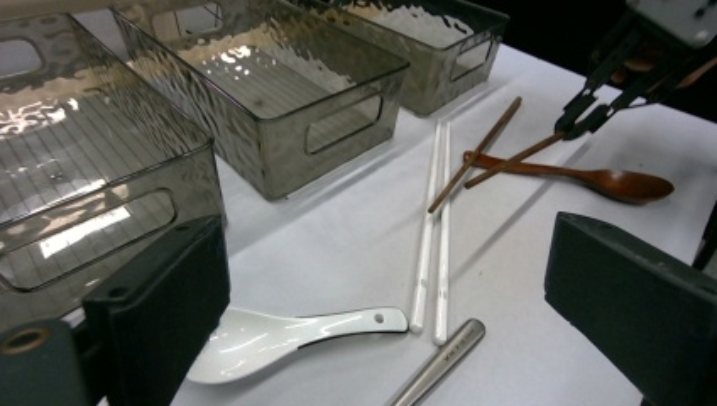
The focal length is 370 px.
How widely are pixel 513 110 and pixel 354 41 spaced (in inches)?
7.85

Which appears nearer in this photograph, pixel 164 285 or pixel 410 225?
pixel 164 285

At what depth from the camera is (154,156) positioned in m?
0.313

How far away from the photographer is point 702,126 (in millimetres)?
443

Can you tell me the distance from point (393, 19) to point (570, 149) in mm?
303

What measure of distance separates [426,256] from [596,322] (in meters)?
0.187

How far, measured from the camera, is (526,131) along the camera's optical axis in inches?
15.74

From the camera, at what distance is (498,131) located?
38.3cm

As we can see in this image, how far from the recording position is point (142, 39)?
1.069 feet

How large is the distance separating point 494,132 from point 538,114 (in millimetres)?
92

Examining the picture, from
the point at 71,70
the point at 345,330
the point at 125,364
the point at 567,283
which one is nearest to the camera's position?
the point at 125,364

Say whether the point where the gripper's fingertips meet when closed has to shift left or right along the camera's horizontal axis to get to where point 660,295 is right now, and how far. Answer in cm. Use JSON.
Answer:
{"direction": "right", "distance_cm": 4.4}

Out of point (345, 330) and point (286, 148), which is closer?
point (345, 330)

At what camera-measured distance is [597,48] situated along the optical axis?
293 millimetres

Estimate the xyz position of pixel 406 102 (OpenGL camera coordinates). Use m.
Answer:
(0.053, 0.111, -0.402)

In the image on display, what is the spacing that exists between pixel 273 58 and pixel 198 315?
0.442 meters

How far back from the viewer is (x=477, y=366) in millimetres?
215

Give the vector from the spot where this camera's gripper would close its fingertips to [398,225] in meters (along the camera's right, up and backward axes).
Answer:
(0.022, -0.010, -0.173)

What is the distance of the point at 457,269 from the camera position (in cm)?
26.3

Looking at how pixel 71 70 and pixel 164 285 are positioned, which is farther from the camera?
pixel 71 70

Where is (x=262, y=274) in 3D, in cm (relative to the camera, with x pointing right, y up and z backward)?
(-6.4, -4.7, -24.5)

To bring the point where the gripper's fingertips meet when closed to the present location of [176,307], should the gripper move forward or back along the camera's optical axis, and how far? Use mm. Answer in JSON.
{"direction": "back", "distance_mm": 45}

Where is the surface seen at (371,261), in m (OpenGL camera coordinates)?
(0.009, -0.041, -0.261)

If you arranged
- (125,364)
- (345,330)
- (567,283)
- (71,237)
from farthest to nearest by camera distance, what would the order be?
(71,237) → (345,330) → (567,283) → (125,364)

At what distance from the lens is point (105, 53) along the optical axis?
299 mm

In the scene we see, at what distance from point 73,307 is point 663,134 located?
0.577 meters

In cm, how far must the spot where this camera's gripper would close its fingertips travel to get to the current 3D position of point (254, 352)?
13.1
